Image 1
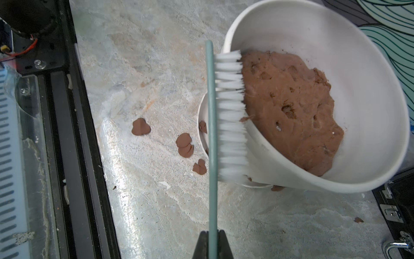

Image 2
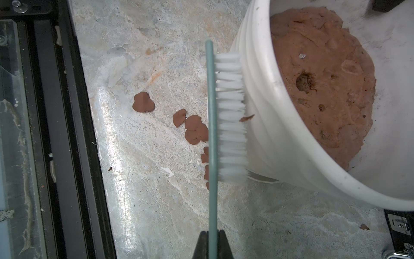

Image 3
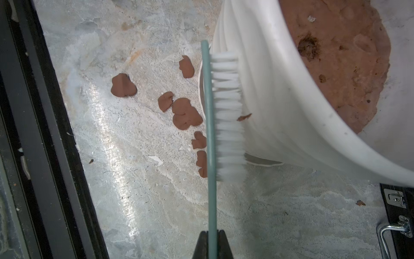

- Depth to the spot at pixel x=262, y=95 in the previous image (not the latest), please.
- Approximately 8 cm
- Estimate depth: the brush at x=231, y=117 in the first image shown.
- Approximately 9 cm
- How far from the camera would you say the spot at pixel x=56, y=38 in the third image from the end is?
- Approximately 24 cm
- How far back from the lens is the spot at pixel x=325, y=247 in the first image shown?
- Approximately 27 cm
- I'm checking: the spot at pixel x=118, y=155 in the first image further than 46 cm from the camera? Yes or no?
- No
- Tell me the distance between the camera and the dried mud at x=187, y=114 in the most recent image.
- Approximately 20 cm
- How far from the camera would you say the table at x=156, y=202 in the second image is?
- Approximately 21 cm
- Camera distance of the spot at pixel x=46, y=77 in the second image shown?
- Approximately 19 cm
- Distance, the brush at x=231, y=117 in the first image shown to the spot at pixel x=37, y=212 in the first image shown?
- Approximately 31 cm
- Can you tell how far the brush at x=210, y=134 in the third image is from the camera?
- Approximately 8 cm
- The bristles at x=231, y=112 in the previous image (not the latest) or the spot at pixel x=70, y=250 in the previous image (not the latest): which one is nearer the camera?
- The bristles at x=231, y=112 in the previous image (not the latest)
